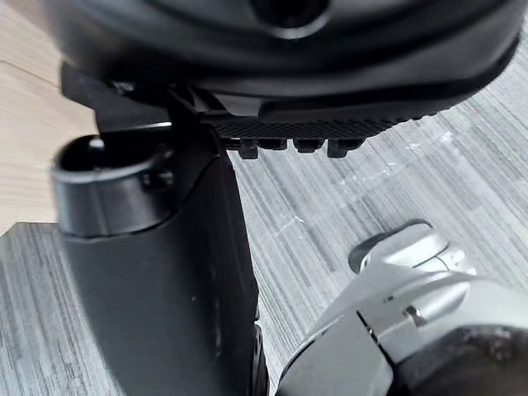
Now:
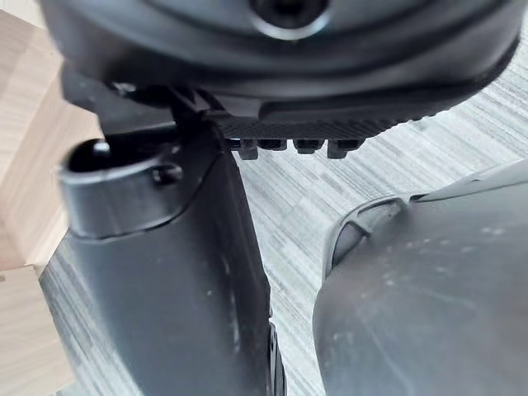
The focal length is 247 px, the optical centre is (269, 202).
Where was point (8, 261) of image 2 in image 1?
out of view
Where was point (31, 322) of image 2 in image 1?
out of view
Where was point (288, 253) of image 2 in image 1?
hidden
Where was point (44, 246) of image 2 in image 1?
out of view
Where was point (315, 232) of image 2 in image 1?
hidden
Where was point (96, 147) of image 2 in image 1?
on the gripper
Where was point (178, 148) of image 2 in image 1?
on the gripper
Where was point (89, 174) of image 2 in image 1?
on the gripper
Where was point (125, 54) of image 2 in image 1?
on the gripper
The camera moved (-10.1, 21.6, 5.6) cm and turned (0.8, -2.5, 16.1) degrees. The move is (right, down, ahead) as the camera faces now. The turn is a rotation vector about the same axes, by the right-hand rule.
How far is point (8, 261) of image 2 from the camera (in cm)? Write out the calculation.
Match in image 1: out of view, so can't triangulate
Depth ≈ 77.0 cm
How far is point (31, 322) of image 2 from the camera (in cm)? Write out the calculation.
Match in image 1: out of view, so can't triangulate
Depth ≈ 71.4 cm
